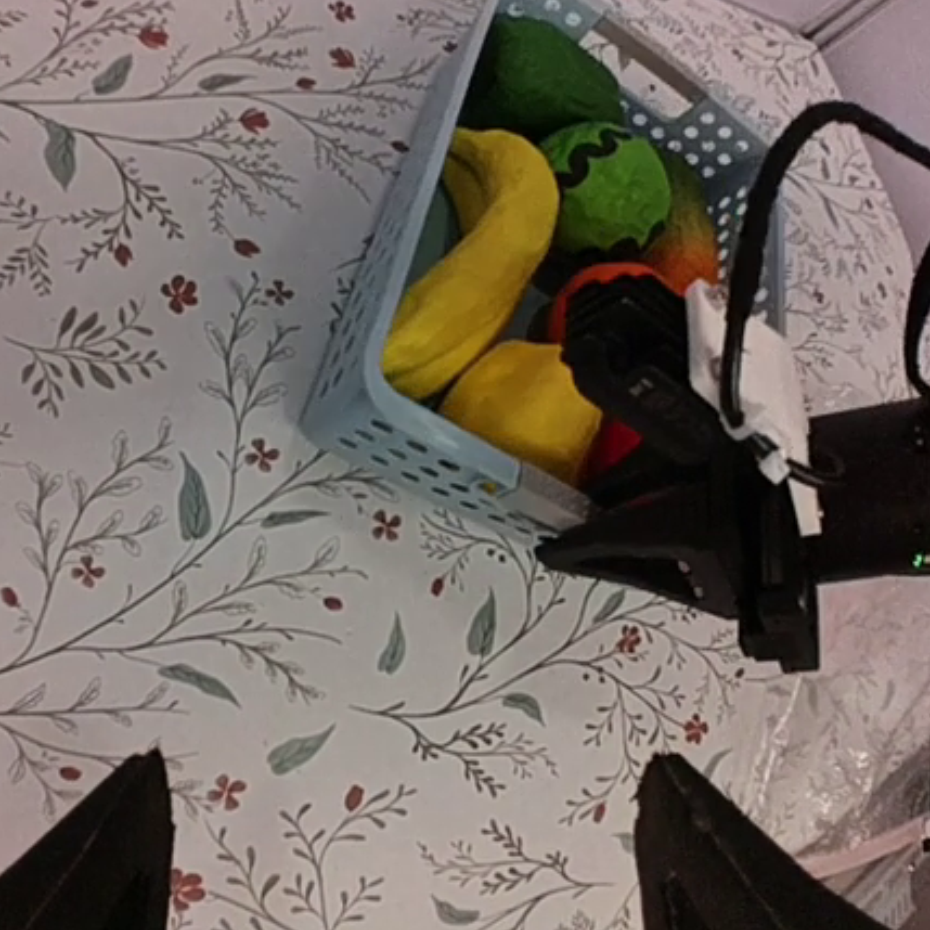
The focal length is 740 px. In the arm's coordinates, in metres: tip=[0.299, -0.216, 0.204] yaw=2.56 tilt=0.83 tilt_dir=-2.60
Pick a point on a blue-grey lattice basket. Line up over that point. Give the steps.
Blue-grey lattice basket: pixel (358, 419)
Spot straight below the gripper: (187, 685)
Gap right in the image ≈ 0.047 m
Gap up in the image ≈ 0.098 m
Image right, in the arm's axes = (cos(yaw), sin(yaw)) = (cos(2.56), sin(2.56)) = (-0.836, 0.549)
Image up, in the arm's axes = (-sin(yaw), cos(yaw)) = (-0.549, -0.836)
Move = gap right × image right + gap up × image up = 0.047 × (-0.836, 0.549) + 0.098 × (-0.549, -0.836) = (-0.093, -0.056) m
New position = tip + move = (0.299, -0.216) + (-0.093, -0.056) = (0.206, -0.272) m
Distance to move = √((-0.093)² + (-0.056)²) = 0.109 m
Lined up to begin with (within 0.02 m)? 0.109 ≥ 0.02, so no
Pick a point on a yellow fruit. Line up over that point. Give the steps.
Yellow fruit: pixel (519, 399)
Spot straight below the gripper: (187, 685)
Gap right in the image ≈ 0.112 m
Gap up in the image ≈ 0.113 m
Image right, in the arm's axes = (cos(yaw), sin(yaw)) = (cos(2.56), sin(2.56)) = (-0.836, 0.549)
Image up, in the arm's axes = (-sin(yaw), cos(yaw)) = (-0.549, -0.836)
Move = gap right × image right + gap up × image up = 0.112 × (-0.836, 0.549) + 0.113 × (-0.549, -0.836) = (-0.156, -0.033) m
New position = tip + move = (0.299, -0.216) + (-0.156, -0.033) = (0.143, -0.249) m
Distance to move = √((-0.156)² + (-0.033)²) = 0.159 m
Lined up to begin with (within 0.02 m)? 0.159 ≥ 0.02, so no
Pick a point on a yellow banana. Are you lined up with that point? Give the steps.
Yellow banana: pixel (499, 181)
Spot straight below the gripper: (187, 685)
Gap right in the image ≈ 0.107 m
Gap up in the image ≈ 0.214 m
Image right, in the arm's axes = (cos(yaw), sin(yaw)) = (cos(2.56), sin(2.56)) = (-0.836, 0.549)
Image up, in the arm's axes = (-sin(yaw), cos(yaw)) = (-0.549, -0.836)
Move = gap right × image right + gap up × image up = 0.107 × (-0.836, 0.549) + 0.214 × (-0.549, -0.836) = (-0.207, -0.120) m
New position = tip + move = (0.299, -0.216) + (-0.207, -0.120) = (0.092, -0.336) m
Distance to move = √((-0.207)² + (-0.120)²) = 0.239 m
Lined up (within 0.02 m)? 0.239 ≥ 0.02, so no
